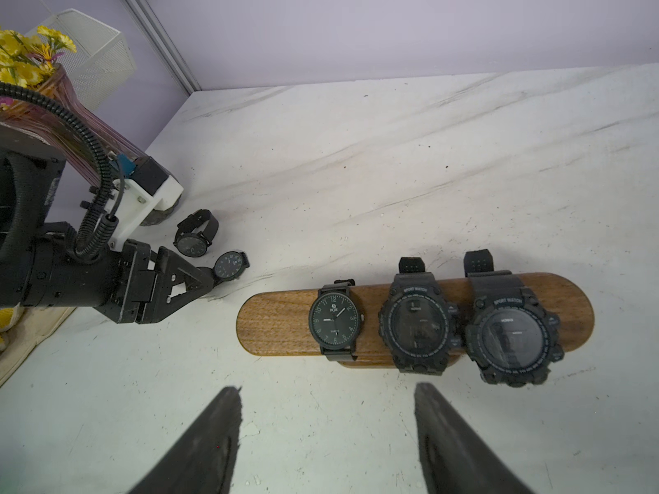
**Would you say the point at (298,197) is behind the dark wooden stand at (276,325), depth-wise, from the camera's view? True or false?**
true

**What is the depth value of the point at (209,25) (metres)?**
The depth is 0.571 m.

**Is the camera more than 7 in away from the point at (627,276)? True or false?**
true

